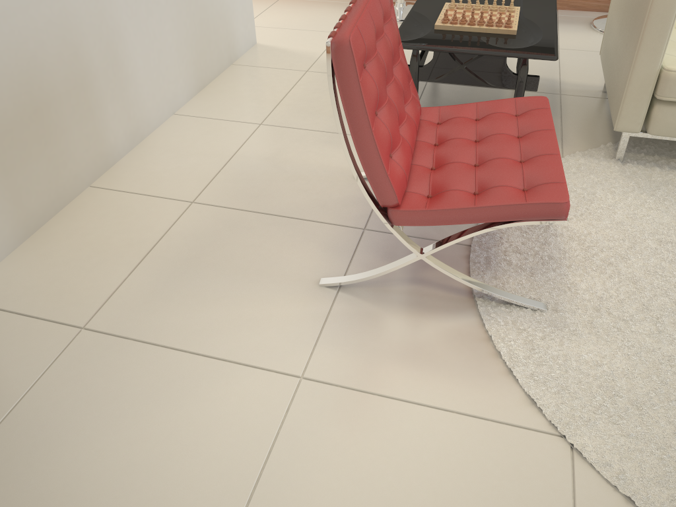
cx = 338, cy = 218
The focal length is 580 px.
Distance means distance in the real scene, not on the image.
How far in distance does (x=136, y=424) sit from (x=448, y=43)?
6.24 feet

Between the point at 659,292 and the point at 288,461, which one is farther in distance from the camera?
the point at 659,292

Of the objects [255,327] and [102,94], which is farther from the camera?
[102,94]

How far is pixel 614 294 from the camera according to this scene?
1821mm

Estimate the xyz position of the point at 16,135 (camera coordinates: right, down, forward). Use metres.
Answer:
(-1.11, -0.29, 2.01)

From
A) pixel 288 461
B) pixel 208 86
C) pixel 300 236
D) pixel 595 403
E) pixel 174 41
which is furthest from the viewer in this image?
pixel 208 86

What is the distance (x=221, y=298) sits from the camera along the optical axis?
185 centimetres

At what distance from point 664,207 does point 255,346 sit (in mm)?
1598

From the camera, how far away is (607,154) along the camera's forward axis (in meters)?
2.52

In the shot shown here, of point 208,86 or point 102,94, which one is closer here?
point 102,94

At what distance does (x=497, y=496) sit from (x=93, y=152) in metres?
1.97

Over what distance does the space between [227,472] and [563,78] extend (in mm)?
2738

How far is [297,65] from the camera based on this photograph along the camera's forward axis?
346 cm

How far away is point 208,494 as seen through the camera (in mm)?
1332

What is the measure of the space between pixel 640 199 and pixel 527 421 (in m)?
1.17

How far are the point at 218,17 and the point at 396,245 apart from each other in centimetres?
192

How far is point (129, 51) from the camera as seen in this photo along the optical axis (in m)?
2.54

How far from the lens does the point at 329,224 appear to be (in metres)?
2.16

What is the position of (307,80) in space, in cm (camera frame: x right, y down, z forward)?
(-17, -78, 328)

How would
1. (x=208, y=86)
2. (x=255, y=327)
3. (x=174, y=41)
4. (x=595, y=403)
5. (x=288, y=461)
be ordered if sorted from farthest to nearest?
(x=208, y=86)
(x=174, y=41)
(x=255, y=327)
(x=595, y=403)
(x=288, y=461)

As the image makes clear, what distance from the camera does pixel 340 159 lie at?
8.37ft

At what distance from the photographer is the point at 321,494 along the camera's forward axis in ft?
4.35

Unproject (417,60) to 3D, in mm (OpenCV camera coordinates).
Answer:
(346, -691, 2545)
